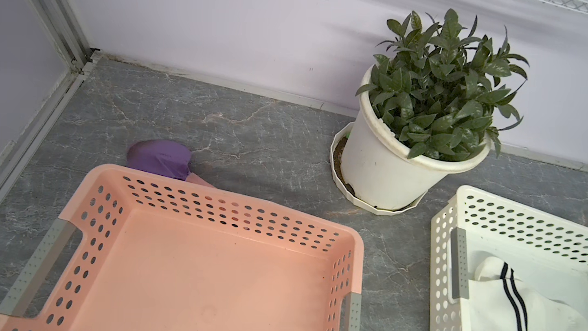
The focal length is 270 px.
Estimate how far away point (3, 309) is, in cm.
22.0
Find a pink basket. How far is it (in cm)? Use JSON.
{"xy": [199, 296], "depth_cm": 32.3}
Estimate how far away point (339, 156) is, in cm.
44.7
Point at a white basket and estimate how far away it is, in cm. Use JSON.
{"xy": [537, 228], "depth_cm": 40.4}
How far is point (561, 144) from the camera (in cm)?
54.4
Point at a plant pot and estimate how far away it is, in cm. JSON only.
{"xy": [381, 169], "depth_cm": 34.4}
